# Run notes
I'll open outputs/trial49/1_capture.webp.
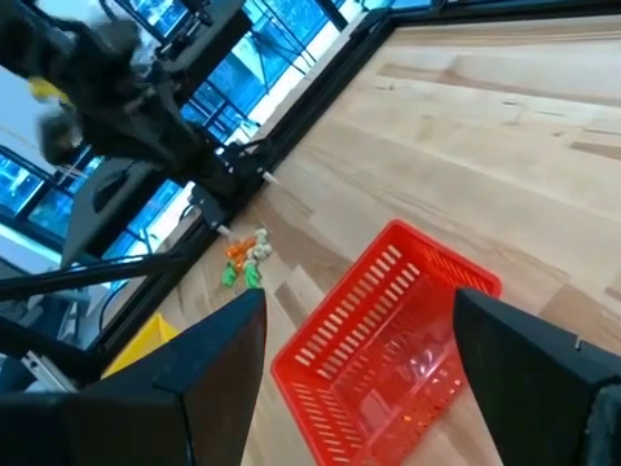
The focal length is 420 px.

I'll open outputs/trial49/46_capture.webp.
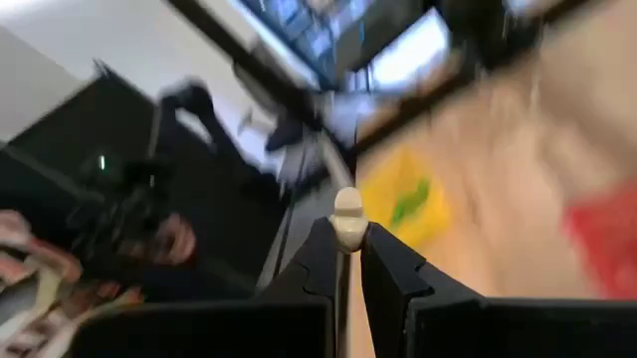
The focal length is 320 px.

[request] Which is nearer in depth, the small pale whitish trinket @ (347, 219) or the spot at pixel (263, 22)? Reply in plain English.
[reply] Out of the small pale whitish trinket @ (347, 219) and the spot at pixel (263, 22), closest to the camera is the small pale whitish trinket @ (347, 219).
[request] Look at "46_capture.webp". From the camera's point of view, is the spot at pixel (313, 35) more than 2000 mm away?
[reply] yes
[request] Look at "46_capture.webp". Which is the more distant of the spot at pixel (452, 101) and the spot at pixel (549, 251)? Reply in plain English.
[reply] Of the spot at pixel (452, 101) and the spot at pixel (549, 251), the one sitting further away is the spot at pixel (452, 101).
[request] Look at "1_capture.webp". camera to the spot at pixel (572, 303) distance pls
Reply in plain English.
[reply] The spot at pixel (572, 303) is at a depth of 254 mm.
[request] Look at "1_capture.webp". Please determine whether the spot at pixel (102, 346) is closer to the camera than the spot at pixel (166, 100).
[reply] no
